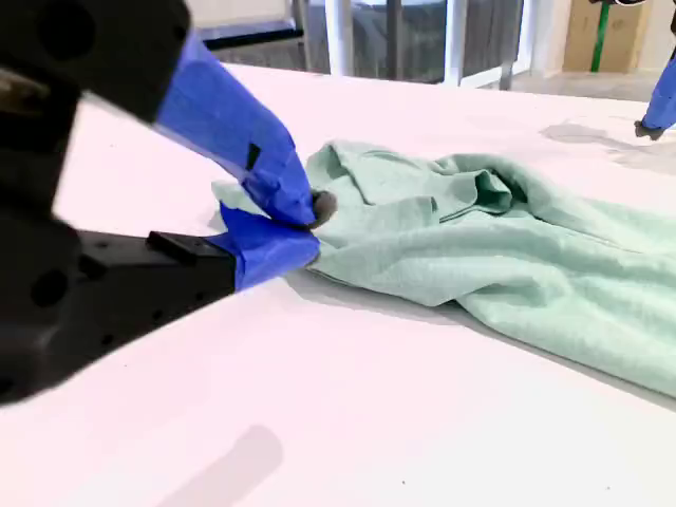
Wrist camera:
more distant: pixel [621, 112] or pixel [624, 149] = pixel [621, 112]
